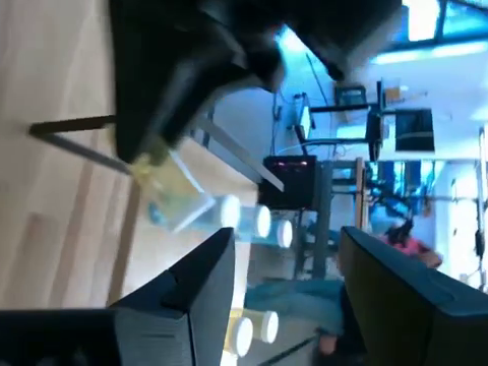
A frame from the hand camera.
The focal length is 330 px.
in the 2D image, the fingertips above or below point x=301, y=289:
above
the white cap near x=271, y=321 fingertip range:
22 centimetres
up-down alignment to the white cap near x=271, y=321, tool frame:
17 centimetres down
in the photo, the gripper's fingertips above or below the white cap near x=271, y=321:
above
